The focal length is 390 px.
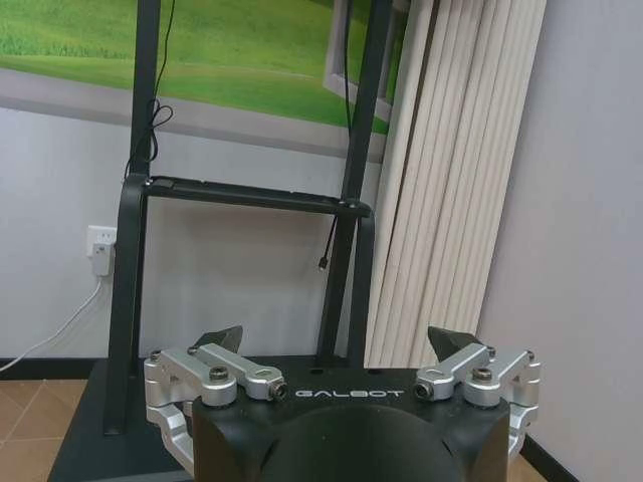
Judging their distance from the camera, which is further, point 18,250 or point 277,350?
point 277,350

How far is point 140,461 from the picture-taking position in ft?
2.392

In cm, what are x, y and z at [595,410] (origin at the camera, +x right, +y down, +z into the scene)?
(63.0, 37.8, 88.0)

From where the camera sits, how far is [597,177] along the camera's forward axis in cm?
90.7

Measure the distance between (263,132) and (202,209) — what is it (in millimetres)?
263

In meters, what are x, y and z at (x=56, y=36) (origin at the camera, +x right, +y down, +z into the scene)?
(-0.585, -0.466, 0.876)

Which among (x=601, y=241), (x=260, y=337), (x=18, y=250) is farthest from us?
(x=260, y=337)

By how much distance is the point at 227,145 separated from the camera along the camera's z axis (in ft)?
3.387

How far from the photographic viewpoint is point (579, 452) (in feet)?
2.988

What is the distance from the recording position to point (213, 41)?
96.2cm

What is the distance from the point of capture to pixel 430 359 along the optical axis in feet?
3.875

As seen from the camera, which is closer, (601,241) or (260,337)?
(601,241)

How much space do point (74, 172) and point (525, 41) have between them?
1.199 metres

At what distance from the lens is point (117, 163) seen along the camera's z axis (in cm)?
97.1

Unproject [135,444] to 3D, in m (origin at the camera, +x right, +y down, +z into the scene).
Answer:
(-0.357, 0.395, 0.764)

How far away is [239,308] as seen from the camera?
45.33 inches

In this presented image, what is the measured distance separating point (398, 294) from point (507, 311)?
331mm

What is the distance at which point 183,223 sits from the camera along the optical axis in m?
1.050

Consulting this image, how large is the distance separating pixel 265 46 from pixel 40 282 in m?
0.832

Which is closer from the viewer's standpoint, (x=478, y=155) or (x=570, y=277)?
(x=570, y=277)

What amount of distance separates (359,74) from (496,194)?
511 millimetres

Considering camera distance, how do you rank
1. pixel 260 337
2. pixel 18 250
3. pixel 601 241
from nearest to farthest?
pixel 601 241
pixel 18 250
pixel 260 337

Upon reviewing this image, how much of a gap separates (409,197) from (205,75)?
60.7cm
